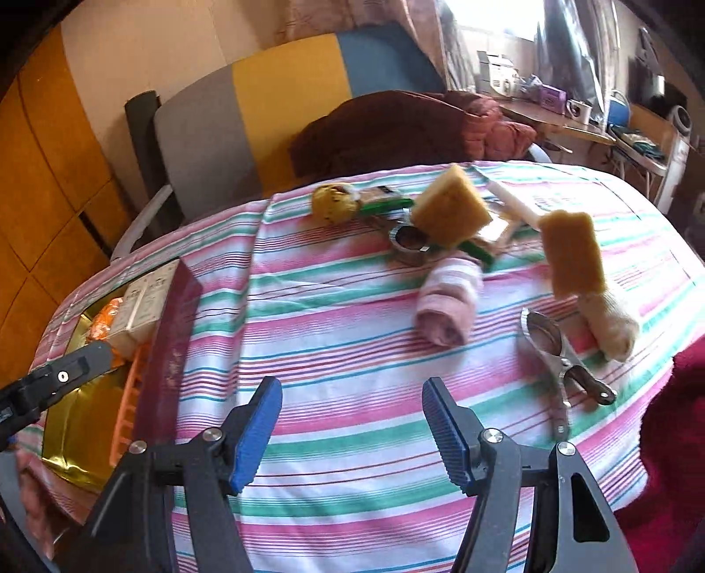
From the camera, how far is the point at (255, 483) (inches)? Around 6.3 in
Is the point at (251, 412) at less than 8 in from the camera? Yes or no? Yes
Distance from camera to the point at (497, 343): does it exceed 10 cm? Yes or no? Yes
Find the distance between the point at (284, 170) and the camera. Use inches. Around 33.2 in
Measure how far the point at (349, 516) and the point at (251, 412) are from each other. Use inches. Around 4.5 in
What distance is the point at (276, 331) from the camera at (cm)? Around 24.5 cm
